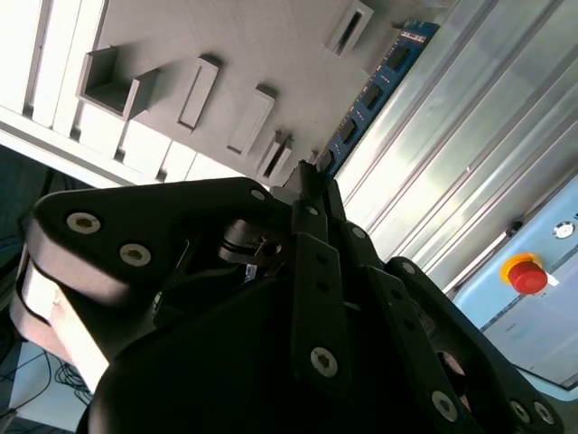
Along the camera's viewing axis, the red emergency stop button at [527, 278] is 31.0 centimetres out.
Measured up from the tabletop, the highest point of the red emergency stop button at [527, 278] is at 5.7 centimetres.
